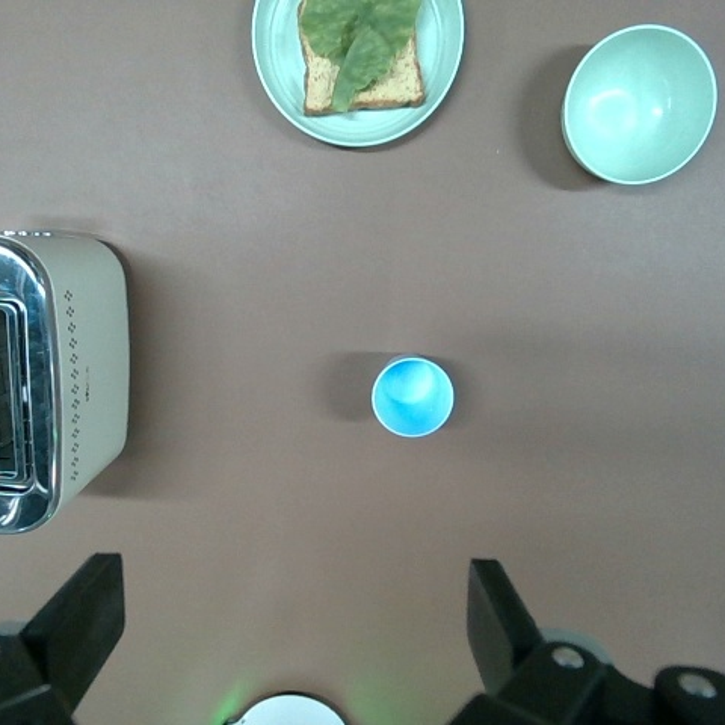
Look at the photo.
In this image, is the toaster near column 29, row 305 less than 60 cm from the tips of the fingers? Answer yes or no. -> Yes
